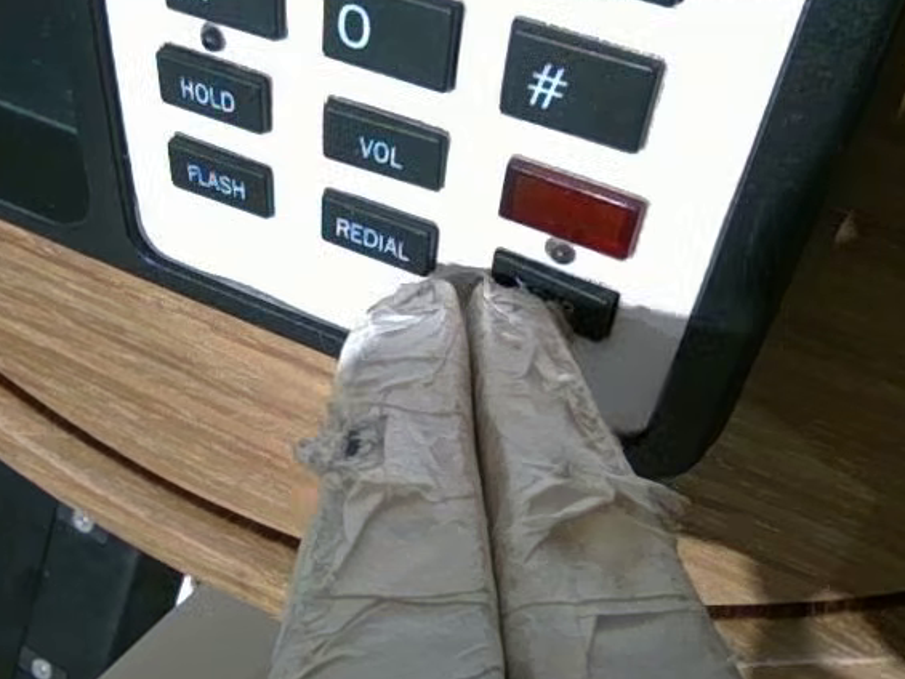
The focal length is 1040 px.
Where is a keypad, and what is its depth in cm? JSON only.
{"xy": [385, 20], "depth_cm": 10.5}
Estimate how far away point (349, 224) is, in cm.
12.6
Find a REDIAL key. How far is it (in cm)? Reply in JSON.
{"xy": [380, 231], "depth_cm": 12.5}
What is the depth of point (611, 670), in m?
0.081
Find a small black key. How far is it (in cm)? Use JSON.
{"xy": [563, 293], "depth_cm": 11.9}
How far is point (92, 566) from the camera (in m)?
0.491
